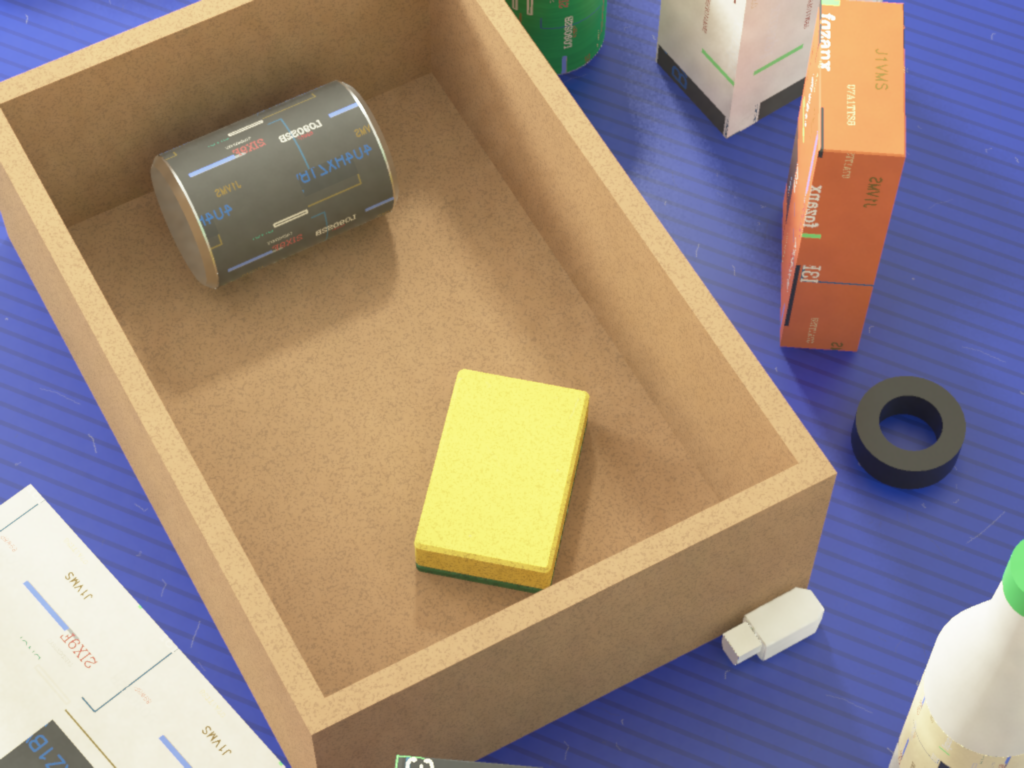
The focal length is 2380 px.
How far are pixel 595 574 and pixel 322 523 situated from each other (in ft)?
0.636

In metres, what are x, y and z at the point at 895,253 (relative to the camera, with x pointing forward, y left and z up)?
(1.264, -0.203, 0.069)

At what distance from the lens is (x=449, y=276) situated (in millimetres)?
1251

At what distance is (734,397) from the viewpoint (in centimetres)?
110.0

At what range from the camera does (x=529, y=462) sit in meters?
1.162

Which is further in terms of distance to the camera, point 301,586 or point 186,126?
point 186,126

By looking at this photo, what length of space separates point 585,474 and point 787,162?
0.739ft

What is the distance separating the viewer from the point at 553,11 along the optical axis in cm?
127.1

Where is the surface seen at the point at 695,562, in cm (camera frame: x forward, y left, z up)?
(105.7, -8.1, -7.9)

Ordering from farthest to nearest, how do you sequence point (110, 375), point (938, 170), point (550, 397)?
point (938, 170) → point (550, 397) → point (110, 375)

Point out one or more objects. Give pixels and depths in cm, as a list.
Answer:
- box (842, 173): 110.1 cm
- plug (774, 626): 113.2 cm

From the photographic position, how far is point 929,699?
3.287ft

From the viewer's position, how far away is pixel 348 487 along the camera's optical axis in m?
1.186

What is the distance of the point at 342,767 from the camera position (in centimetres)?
103.8

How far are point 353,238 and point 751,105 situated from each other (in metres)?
0.227

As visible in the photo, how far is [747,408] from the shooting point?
109.1 centimetres

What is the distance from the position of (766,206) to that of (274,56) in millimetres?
273
